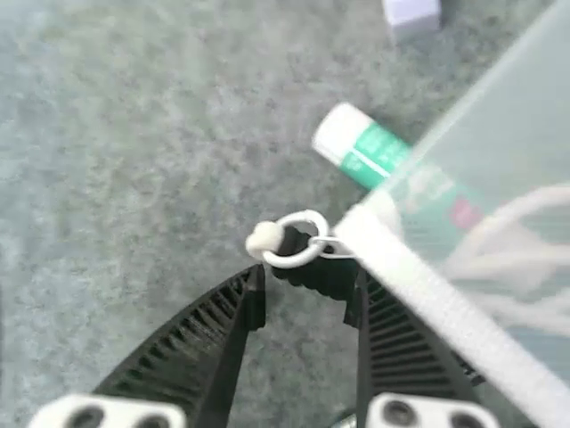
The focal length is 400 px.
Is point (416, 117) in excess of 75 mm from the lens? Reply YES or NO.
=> YES
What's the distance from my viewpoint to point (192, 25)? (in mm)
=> 190 mm
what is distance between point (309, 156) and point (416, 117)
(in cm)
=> 4.5 cm
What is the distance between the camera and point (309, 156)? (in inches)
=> 6.6 in
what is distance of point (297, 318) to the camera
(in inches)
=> 6.4 in
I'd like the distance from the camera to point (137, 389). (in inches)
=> 3.1 in
